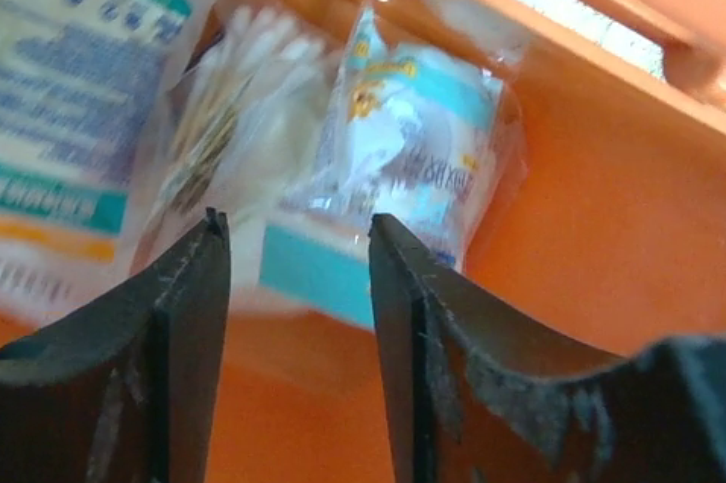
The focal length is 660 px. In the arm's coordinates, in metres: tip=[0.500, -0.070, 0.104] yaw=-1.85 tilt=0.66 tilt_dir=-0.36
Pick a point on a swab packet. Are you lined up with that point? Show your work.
Swab packet: at (245, 104)
Spot straight below the gripper: (291, 180)
Offset right in the image: about -0.014 m
Offset up in the image: about 0.020 m
Image right, in the arm's axes = (cos(yaw), sin(yaw)) = (cos(-1.85), sin(-1.85)) = (-0.276, -0.961)
Image up, in the arm's axes = (-sin(yaw), cos(yaw)) = (0.961, -0.276)
Move = offset right * image right + offset up * image up = -0.014 * (-0.276, -0.961) + 0.020 * (0.961, -0.276) = (0.023, 0.008) m
Target = tip + move = (0.500, -0.070) + (0.023, 0.008) = (0.523, -0.062) m
Length of the move = sqrt(0.023^2 + 0.008^2) = 0.024 m
Lined up (within 0.02 m)? 0.024 >= 0.02, so no
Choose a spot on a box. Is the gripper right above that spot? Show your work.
Box: at (624, 187)
Spot straight below the gripper: (291, 180)
Offset right in the image: about 0.089 m
Offset up in the image: about 0.001 m
Image right, in the arm's axes = (cos(yaw), sin(yaw)) = (cos(-1.85), sin(-1.85)) = (-0.276, -0.961)
Image up, in the arm's axes = (-sin(yaw), cos(yaw)) = (0.961, -0.276)
Move = offset right * image right + offset up * image up = 0.089 * (-0.276, -0.961) + 0.001 * (0.961, -0.276) = (-0.024, -0.086) m
Target = tip + move = (0.500, -0.070) + (-0.024, -0.086) = (0.476, -0.156) m
Length of the move = sqrt((-0.024)^2 + (-0.086)^2) = 0.089 m
Lined up (within 0.02 m)? 0.089 >= 0.02, so no
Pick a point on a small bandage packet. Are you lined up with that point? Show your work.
Small bandage packet: at (419, 149)
Spot straight below the gripper: (291, 180)
Offset right in the image: about 0.039 m
Offset up in the image: about 0.007 m
Image right, in the arm's axes = (cos(yaw), sin(yaw)) = (cos(-1.85), sin(-1.85)) = (-0.276, -0.961)
Image up, in the arm's axes = (-sin(yaw), cos(yaw)) = (0.961, -0.276)
Move = offset right * image right + offset up * image up = 0.039 * (-0.276, -0.961) + 0.007 * (0.961, -0.276) = (-0.004, -0.039) m
Target = tip + move = (0.500, -0.070) + (-0.004, -0.039) = (0.496, -0.109) m
Length of the move = sqrt((-0.004)^2 + (-0.039)^2) = 0.039 m
Lined up (within 0.02 m)? 0.039 >= 0.02, so no
